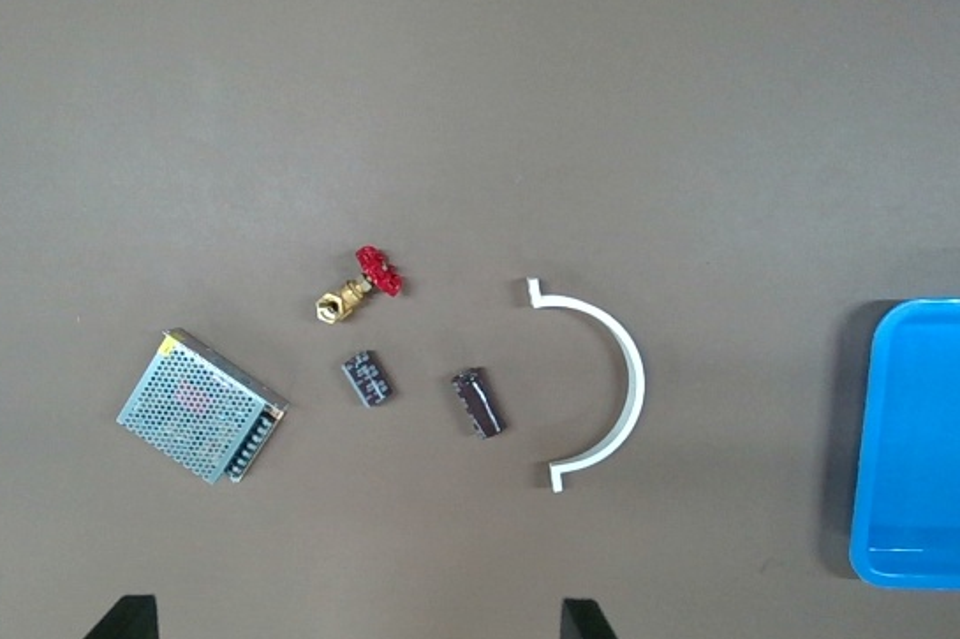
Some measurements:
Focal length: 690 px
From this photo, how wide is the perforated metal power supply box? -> 12.6 centimetres
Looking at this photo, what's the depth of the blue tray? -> 63.1 centimetres
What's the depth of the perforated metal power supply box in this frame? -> 63.5 centimetres
